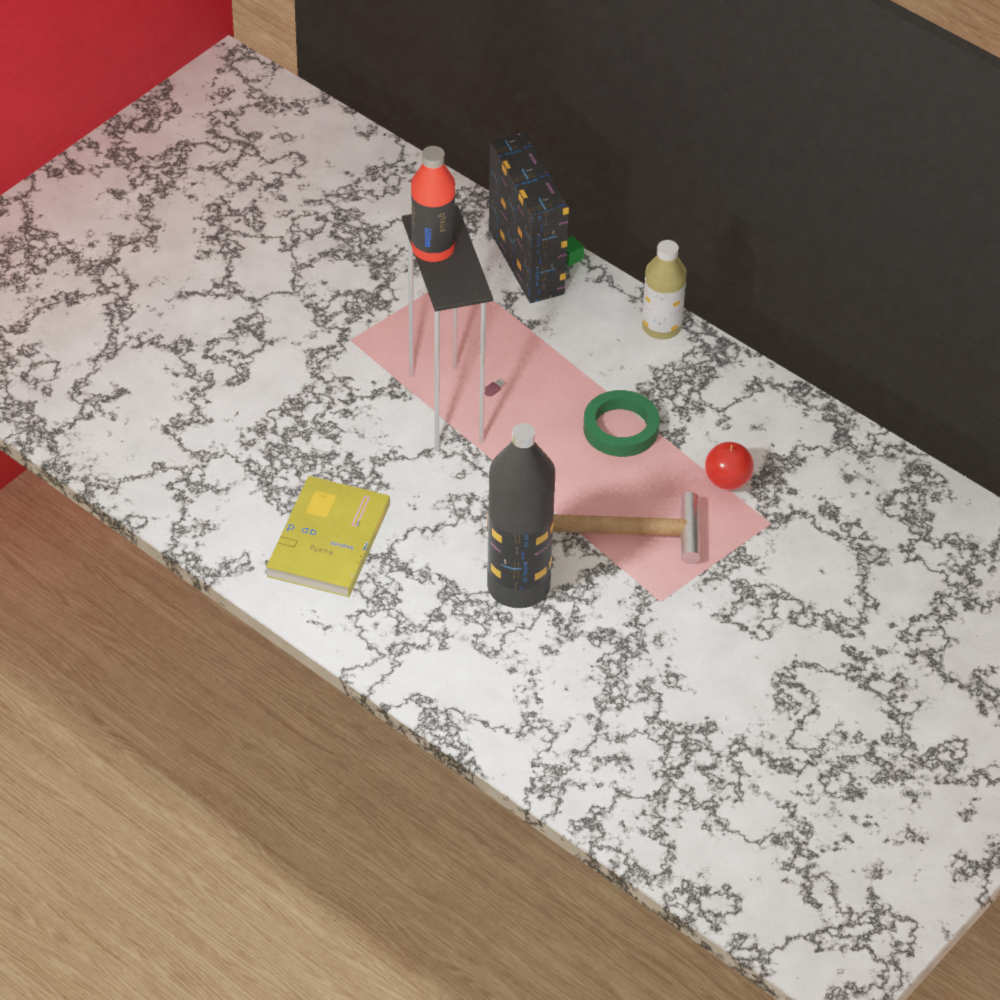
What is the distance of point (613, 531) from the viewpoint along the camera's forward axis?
4.27m

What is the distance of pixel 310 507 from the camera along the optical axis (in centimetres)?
428.3

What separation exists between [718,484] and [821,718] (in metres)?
0.41

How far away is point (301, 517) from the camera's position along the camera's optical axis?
14.011 ft

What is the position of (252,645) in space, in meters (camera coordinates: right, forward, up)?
(-0.397, 4.924, -0.234)

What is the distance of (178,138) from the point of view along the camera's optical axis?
4.81m

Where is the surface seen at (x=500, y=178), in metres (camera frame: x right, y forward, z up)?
(0.001, 4.551, 0.477)

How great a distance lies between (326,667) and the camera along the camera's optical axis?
13.534ft

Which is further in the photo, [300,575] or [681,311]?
[681,311]

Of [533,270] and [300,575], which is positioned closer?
[300,575]

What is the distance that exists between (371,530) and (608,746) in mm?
478

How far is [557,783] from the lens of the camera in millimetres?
4005

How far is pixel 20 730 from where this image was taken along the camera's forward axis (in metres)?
4.80

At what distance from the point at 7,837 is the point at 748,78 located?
1597mm

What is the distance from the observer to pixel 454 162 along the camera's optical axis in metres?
5.07

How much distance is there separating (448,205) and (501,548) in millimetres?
468

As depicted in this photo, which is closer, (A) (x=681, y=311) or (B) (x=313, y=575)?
(B) (x=313, y=575)
